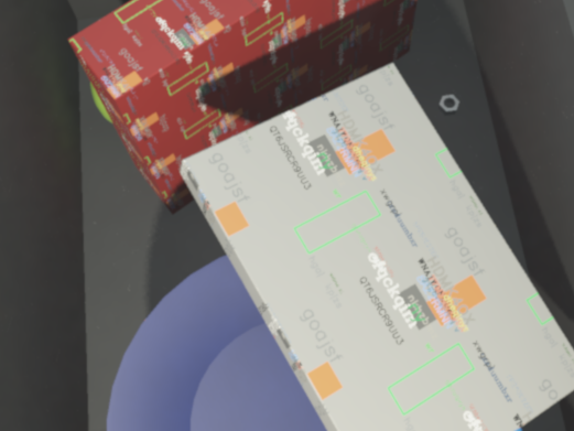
### From the camera, how far is the box at pixel [240, 50]?
57.4cm.

### From the camera, how far is the surface at [285, 326]?
46.3cm.

### From the camera, how far is the surface at [445, 398]?
47.0cm.

### From the camera, how far is the surface at [97, 423]?
64.9cm.

